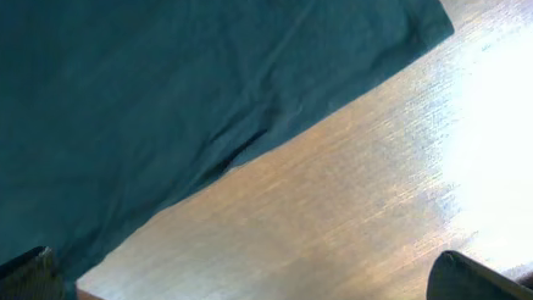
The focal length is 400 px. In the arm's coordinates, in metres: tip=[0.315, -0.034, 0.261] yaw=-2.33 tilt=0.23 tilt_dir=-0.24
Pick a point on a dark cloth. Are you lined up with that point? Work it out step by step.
Dark cloth: at (105, 45)
Where the gripper would land: (280, 96)
Offset right in the image ≈ -0.161 m
Offset up in the image ≈ 0.043 m
Image right, in the arm's axes = (cos(yaw), sin(yaw)) = (cos(-2.33), sin(-2.33)) = (-0.688, -0.725)
Image up, in the arm's axes = (-sin(yaw), cos(yaw)) = (0.725, -0.688)
Move = offset right × image right + offset up × image up = -0.161 × (-0.688, -0.725) + 0.043 × (0.725, -0.688) = (0.142, 0.087) m
Goal = tip + move = (0.315, -0.034) + (0.142, 0.087) = (0.457, 0.053) m
Length of the move = √(0.142² + 0.087²) = 0.167 m
Lined up (within 0.02 m)? 0.167 ≥ 0.02, so no
